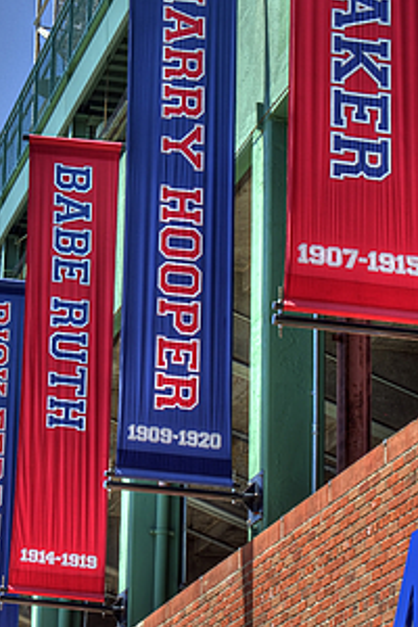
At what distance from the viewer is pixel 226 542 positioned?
1121 inches

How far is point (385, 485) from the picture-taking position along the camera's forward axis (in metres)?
11.6

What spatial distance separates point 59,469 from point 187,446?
2970 mm

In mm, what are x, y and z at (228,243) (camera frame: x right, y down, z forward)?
(166, -587, 15247)

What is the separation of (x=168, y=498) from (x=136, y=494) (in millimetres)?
350

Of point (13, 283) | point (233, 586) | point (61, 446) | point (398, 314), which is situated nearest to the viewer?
point (398, 314)

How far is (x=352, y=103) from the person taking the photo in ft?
38.1

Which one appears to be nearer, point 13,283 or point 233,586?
point 233,586

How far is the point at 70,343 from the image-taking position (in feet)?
57.8

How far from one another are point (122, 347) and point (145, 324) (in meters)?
0.29

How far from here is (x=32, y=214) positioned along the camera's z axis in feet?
58.6

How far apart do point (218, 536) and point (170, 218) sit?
14008mm

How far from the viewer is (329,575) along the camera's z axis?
1254 cm

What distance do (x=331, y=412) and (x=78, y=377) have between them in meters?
5.44

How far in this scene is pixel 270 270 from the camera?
607 inches

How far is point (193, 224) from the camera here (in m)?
15.2

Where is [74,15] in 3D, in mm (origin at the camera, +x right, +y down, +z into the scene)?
(-1816, -4018, 24364)

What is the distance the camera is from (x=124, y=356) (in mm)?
14739

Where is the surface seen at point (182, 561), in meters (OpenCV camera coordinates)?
(-0.28, 2.60, 19.13)

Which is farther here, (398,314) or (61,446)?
(61,446)

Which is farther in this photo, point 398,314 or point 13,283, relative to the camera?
point 13,283

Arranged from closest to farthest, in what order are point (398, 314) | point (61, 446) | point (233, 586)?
point (398, 314)
point (233, 586)
point (61, 446)

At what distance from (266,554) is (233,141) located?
362cm
